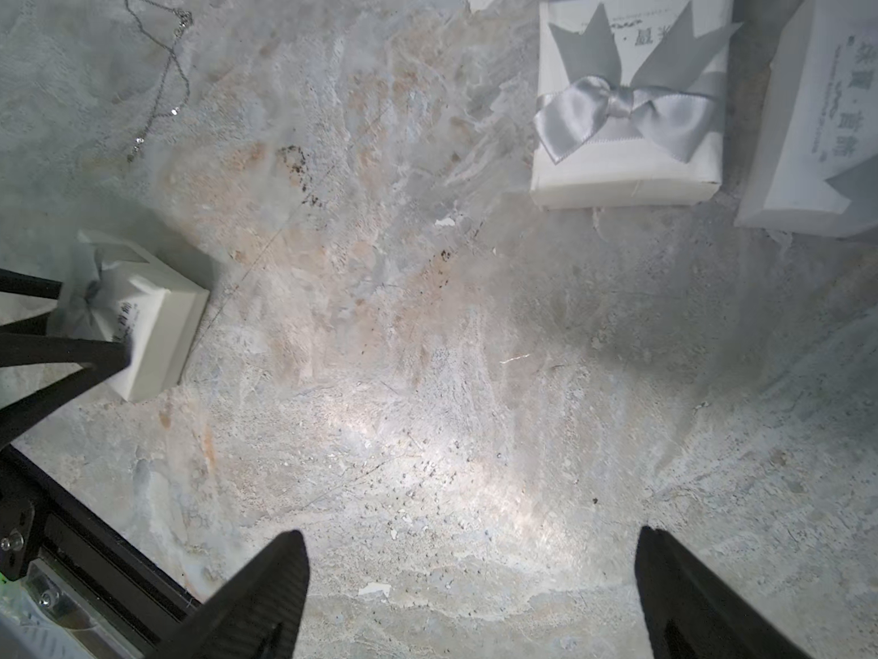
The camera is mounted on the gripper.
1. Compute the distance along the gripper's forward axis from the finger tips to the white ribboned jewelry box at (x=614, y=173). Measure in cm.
10.3cm
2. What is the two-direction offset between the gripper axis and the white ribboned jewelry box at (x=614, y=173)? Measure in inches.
right by 2.3in and up by 2.9in
